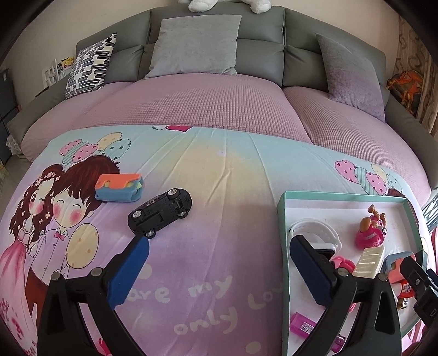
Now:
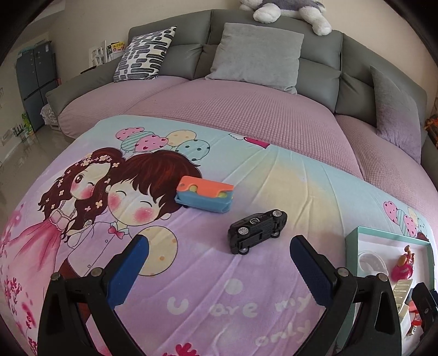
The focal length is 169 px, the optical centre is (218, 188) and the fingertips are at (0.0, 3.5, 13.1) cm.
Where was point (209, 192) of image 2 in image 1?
[118, 185]
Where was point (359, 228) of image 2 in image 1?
[286, 194]
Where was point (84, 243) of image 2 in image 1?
[40, 251]
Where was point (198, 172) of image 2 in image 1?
[117, 169]
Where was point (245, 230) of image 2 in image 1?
[139, 213]
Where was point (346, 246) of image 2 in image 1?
[278, 217]
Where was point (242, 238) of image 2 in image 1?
[139, 221]
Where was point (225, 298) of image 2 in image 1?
[137, 283]
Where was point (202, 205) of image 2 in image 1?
[114, 197]
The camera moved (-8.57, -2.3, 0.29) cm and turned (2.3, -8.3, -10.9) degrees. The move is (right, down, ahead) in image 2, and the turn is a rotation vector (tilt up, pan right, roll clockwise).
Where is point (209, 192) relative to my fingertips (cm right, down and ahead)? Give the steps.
Match in image 1: (118, 185)
Lens distortion: too large to triangulate
Estimated depth ~ 20.4 cm
Right of the camera = (x - centre x) * depth / focal length = (209 - 218) * 20.4 / 169 = -1.1 cm
Down from the camera = (y - centre y) * depth / focal length = (192 - 188) * 20.4 / 169 = 0.5 cm
Offset = (right, down, depth) - fingertips = (-1.1, 0.5, 20.4) - (0.0, 3.5, 13.1) = (-1.1, -3.0, 7.3) cm
Between the fingers? no
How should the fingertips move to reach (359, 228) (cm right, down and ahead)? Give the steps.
Match in image 1: (286, 194)
Lens distortion: too large to triangulate
Estimated depth ~ 15.6 cm
Right of the camera ~ 18.2 cm
Down from the camera ~ 5.2 cm
Offset = (right, down, depth) - fingertips = (18.2, 5.2, 15.6) - (0.0, 3.5, 13.1) = (18.2, 1.7, 2.5) cm
Between the fingers? no
